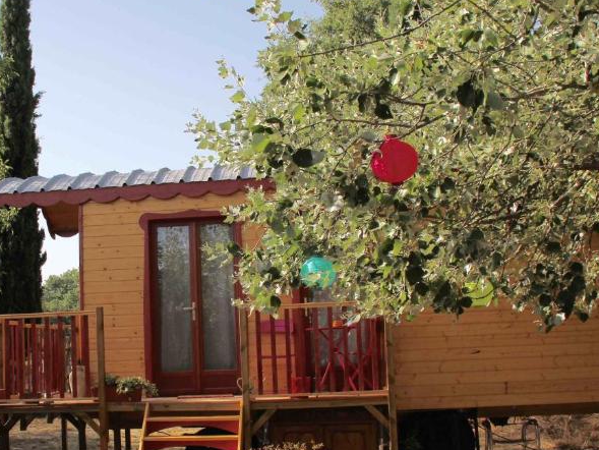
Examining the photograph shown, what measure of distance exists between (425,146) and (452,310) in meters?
0.89

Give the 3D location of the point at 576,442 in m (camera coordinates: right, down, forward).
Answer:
(3.41, 2.69, 10.76)

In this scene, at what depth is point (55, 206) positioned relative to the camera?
29.2 ft

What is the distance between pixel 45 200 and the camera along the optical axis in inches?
338

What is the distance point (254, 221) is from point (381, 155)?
1.50 meters

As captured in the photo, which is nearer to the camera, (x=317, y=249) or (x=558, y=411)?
(x=317, y=249)

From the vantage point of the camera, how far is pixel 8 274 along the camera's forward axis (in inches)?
636

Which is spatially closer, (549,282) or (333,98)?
(333,98)

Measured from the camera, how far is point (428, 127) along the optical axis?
4425 millimetres

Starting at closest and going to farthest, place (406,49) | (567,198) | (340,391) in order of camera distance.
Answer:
(406,49)
(567,198)
(340,391)

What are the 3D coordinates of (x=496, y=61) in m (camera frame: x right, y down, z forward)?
(0.89, -0.74, 3.97)

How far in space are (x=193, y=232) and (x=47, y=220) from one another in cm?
195

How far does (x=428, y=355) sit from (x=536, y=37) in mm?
4814

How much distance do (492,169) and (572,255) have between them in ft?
2.14

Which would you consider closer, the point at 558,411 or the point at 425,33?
the point at 425,33

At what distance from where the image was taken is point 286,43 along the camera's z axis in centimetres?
442

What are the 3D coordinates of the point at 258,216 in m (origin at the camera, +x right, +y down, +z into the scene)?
(-0.22, -0.05, 4.48)

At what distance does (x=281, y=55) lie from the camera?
3747mm

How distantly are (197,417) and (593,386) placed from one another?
3799mm

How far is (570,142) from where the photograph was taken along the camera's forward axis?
4354mm

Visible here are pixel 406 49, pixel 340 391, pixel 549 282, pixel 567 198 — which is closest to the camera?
pixel 406 49

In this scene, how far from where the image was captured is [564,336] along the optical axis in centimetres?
839

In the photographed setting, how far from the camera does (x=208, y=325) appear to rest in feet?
28.6
